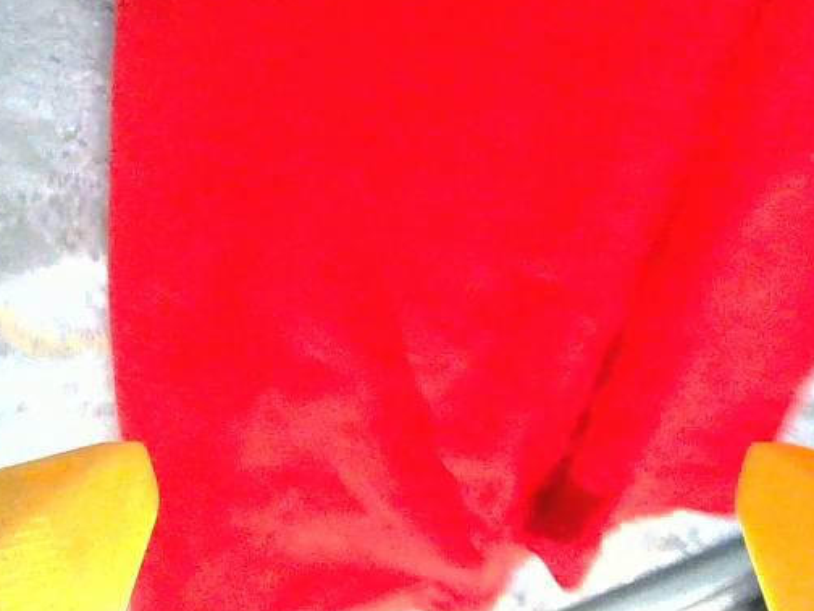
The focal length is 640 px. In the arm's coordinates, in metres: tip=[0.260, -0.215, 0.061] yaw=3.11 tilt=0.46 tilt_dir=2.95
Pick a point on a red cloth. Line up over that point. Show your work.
Red cloth: at (519, 159)
Going straight down, the gripper lands at: (331, 288)
Error right in the image ≈ 0.044 m
Error up in the image ≈ 0.021 m
Image right, in the arm's axes = (cos(yaw), sin(yaw)) = (cos(3.11), sin(3.11)) = (-1.000, 0.032)
Image up, in the arm's axes = (-sin(yaw), cos(yaw)) = (-0.032, -1.000)
Move = error right × image right + error up × image up = 0.044 × (-1.000, 0.032) + 0.021 × (-0.032, -1.000) = (-0.045, -0.020) m
Goal = tip + move = (0.260, -0.215) + (-0.045, -0.020) = (0.215, -0.235) m
Length of the move = √((-0.045)² + (-0.020)²) = 0.049 m
Already lined up (within 0.02 m)? 0.049 ≥ 0.02, so no
